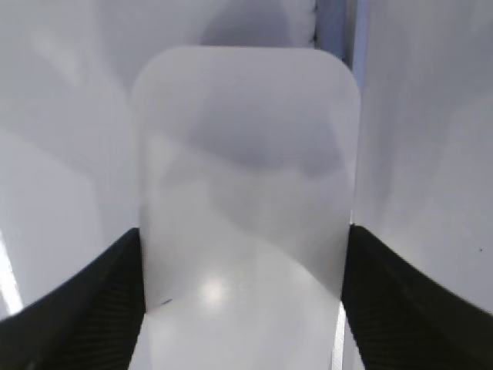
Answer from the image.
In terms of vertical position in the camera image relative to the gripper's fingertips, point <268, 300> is further down.
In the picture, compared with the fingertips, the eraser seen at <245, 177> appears higher.
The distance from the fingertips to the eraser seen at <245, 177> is 2.8 centimeters.
